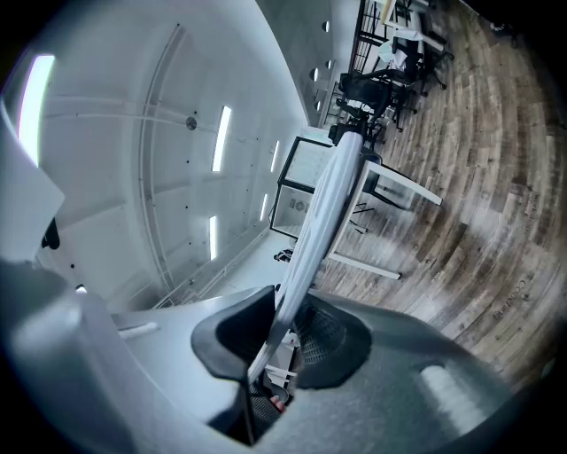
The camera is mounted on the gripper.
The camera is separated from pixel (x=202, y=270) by 321 cm.
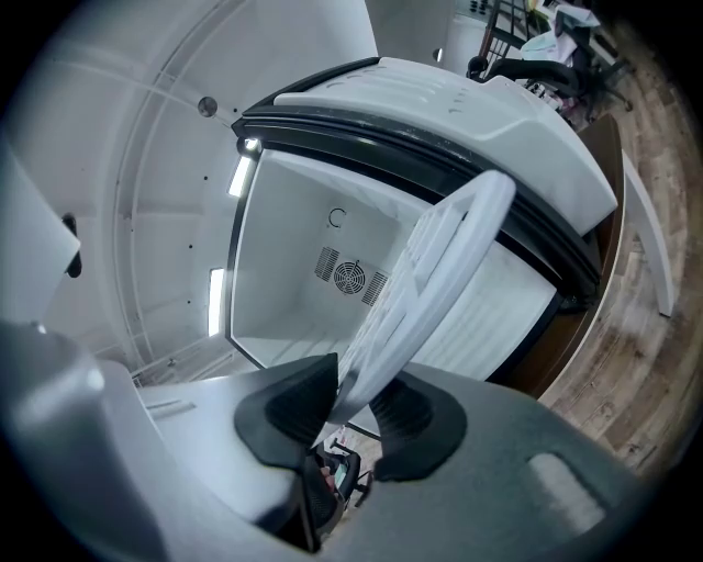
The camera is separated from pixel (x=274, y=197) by 23 cm.
